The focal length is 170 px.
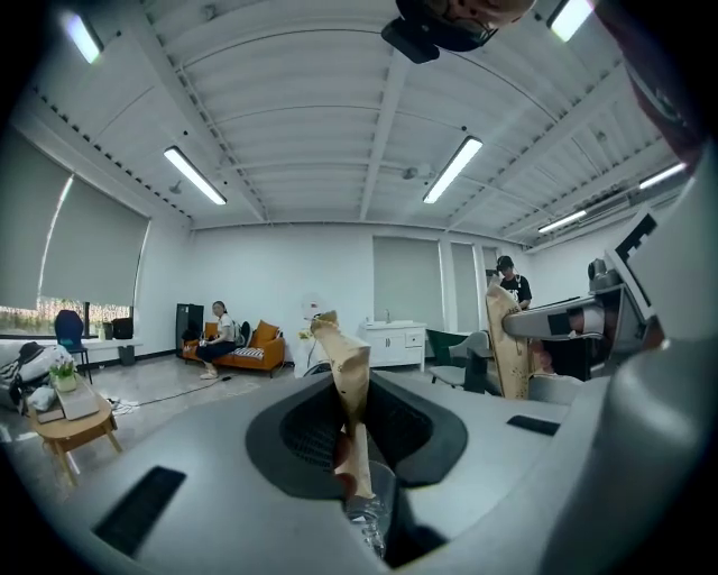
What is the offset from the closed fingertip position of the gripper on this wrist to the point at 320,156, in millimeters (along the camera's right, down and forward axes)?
(-437, -1646, 1631)

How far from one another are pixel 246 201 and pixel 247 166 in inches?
25.23

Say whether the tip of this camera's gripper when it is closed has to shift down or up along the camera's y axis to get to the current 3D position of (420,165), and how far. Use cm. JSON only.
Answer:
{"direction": "up", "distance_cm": 141.2}

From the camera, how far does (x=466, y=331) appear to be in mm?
3217

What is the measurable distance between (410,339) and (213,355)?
9.475 ft

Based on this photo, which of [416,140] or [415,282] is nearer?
[416,140]

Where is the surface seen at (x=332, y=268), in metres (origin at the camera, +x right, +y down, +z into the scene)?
(-0.417, -0.334, 3.036)

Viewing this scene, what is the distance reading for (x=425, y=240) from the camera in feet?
11.21

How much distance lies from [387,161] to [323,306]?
2.41m

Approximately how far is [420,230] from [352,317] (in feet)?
7.45

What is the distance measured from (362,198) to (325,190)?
0.59m

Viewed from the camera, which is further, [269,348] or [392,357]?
[392,357]

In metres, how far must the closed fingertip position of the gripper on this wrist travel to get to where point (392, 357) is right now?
2.61

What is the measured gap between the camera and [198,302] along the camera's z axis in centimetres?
265.1

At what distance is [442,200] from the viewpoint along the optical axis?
2.57 metres

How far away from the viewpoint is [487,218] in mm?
2920

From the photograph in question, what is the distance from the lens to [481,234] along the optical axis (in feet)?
10.74

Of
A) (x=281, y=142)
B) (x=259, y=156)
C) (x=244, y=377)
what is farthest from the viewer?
(x=244, y=377)

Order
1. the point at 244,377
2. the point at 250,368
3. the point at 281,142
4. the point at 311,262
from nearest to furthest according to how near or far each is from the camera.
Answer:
the point at 281,142, the point at 244,377, the point at 250,368, the point at 311,262

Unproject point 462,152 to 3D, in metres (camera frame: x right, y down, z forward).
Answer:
(1.058, -1.339, 1.243)

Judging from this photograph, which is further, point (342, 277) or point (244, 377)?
point (342, 277)

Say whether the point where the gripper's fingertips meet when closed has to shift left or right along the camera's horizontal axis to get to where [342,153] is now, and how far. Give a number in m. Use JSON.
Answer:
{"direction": "left", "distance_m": 0.161}

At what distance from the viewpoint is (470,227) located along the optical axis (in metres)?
3.24

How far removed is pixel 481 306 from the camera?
128.93 inches

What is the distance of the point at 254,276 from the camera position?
285.5 centimetres

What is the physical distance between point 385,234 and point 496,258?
10.019 ft

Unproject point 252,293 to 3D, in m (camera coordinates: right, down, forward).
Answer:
(-1.870, 0.115, 2.816)
